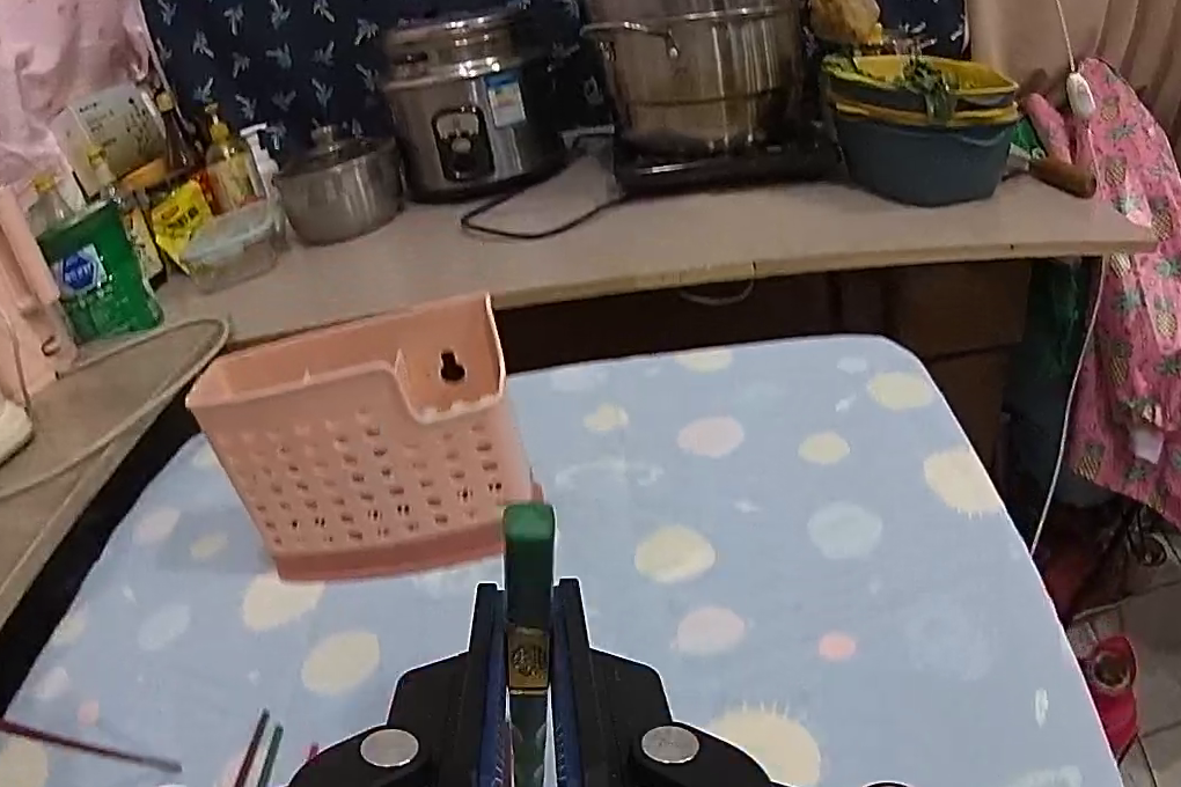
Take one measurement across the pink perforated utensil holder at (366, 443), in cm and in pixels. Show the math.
Real size ≈ 15.9 cm
Edges: (333, 328), (390, 573)
Apparent size = √((390 - 333)² + (573 - 328)²) = 252 px
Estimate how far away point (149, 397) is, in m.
0.615
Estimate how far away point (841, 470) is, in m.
0.427
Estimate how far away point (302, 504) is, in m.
0.424
